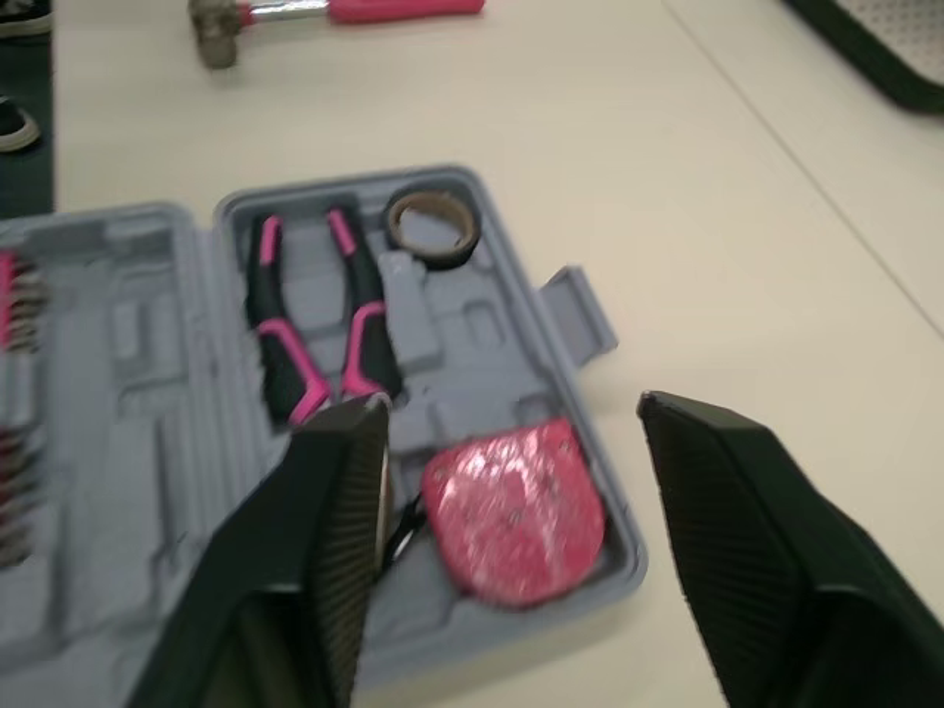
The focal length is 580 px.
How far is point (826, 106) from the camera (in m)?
0.384
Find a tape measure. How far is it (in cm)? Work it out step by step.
Position in the image: (514, 508)
Opposite edges: (488, 437), (546, 599)
Span in the image = √((546 - 488)² + (599 - 437)²) = 172 px
Real span ≈ 5.8 cm
Distance from the camera = focal length × real span / span in the image = 580 × 5.8 / 172 = 19.6 cm
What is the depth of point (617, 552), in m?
0.204
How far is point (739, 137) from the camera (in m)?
0.357
